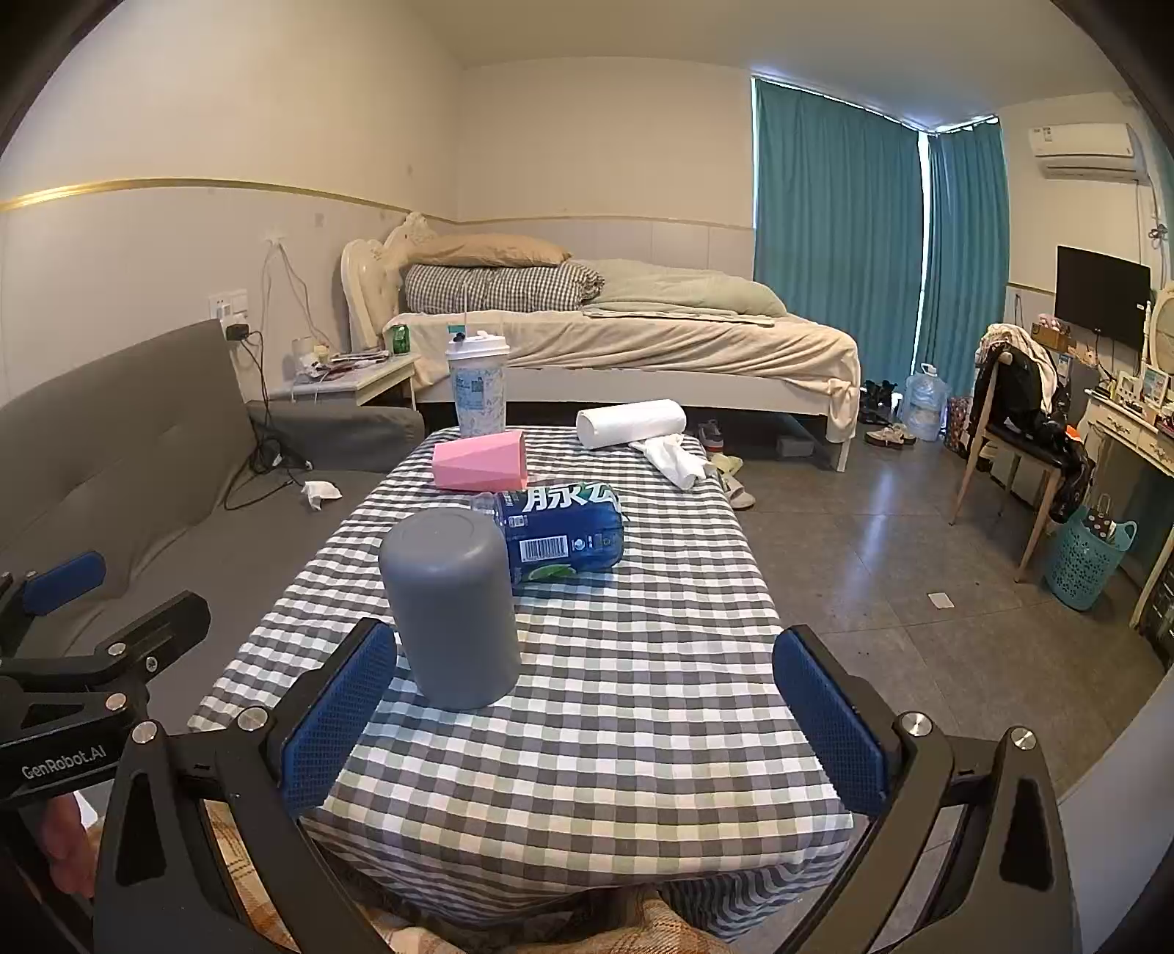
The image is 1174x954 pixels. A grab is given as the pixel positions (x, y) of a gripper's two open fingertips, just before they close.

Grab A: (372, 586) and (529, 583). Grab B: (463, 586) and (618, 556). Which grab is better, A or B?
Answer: A

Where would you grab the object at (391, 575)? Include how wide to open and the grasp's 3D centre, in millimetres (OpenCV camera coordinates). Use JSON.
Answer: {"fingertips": [[367, 599], [527, 569]], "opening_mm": 88, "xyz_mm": [-72, 47, 225]}

